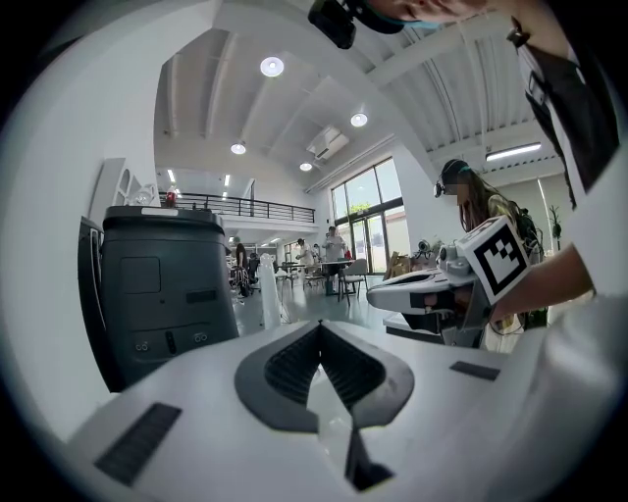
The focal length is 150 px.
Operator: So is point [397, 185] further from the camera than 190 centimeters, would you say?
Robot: yes
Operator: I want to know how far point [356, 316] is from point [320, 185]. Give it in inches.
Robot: 230.7 inches
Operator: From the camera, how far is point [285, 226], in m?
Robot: 5.931 meters
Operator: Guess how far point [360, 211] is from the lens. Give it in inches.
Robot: 217.1 inches
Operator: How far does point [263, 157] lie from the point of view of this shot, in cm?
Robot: 515.6 centimeters
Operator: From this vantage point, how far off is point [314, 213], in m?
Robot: 6.871 meters
